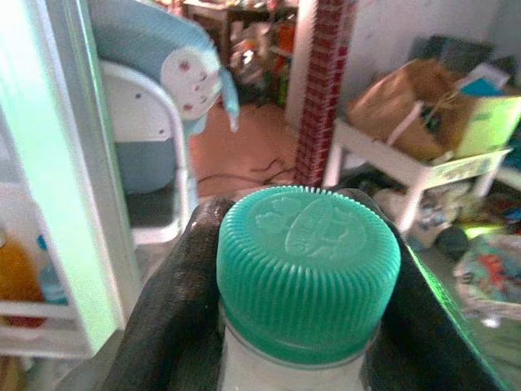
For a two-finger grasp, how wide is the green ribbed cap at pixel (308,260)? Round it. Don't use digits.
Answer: three centimetres
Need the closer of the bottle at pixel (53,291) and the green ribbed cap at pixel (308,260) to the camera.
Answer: the green ribbed cap
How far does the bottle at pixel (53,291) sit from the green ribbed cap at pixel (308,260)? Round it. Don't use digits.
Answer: fifty-eight centimetres
